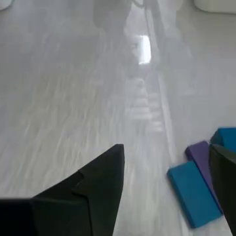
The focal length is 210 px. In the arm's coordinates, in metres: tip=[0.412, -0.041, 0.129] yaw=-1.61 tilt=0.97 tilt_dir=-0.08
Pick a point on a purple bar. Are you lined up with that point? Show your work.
Purple bar: at (201, 159)
Where the gripper would land if lowered vertically: (146, 209)
Gap right in the picture ≈ 0.058 m
Gap up in the picture ≈ 0.047 m
Picture right, in the arm's axes = (cos(yaw), sin(yaw)) = (cos(-1.61), sin(-1.61)) = (-0.039, -0.999)
Picture up, in the arm's axes = (-sin(yaw), cos(yaw)) = (0.999, -0.039)
Move = gap right × picture right + gap up × picture up = 0.058 × (-0.039, -0.999) + 0.047 × (0.999, -0.039) = (0.045, -0.060) m
Goal = tip + move = (0.412, -0.041) + (0.045, -0.060) = (0.457, -0.101) m
Distance to move = √(0.045² + (-0.060)²) = 0.075 m
Lined up (within 0.02 m)? 0.075 ≥ 0.02, so no
